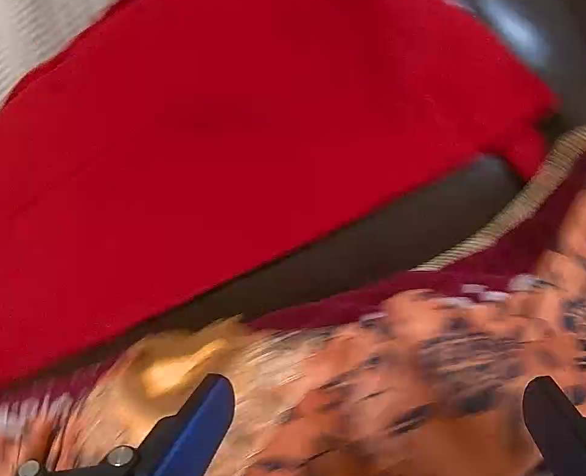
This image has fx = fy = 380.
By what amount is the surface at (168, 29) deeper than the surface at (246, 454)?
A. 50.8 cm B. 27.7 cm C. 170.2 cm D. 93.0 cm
B.
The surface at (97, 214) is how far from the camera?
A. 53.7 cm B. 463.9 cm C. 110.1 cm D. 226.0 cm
A.
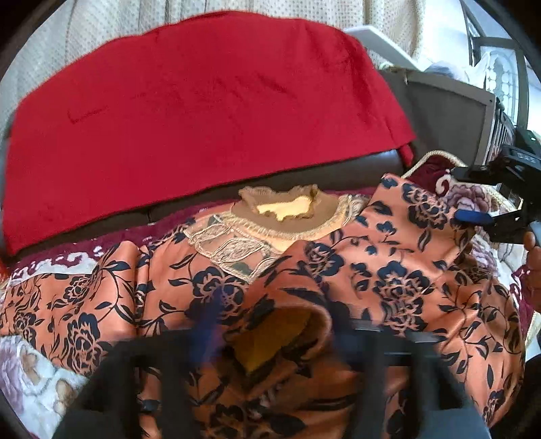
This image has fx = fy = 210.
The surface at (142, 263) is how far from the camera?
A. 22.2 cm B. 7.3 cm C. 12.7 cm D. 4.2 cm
A.
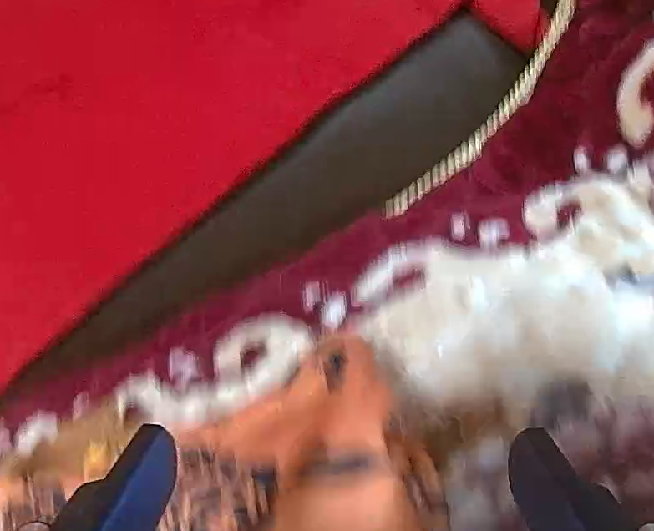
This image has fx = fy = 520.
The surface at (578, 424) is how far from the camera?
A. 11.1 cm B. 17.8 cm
B.
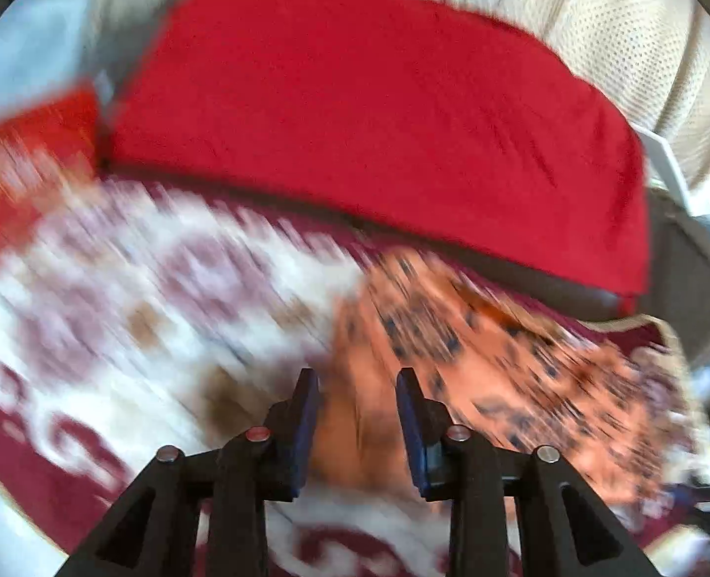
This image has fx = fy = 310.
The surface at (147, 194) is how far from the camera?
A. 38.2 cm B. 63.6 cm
A.
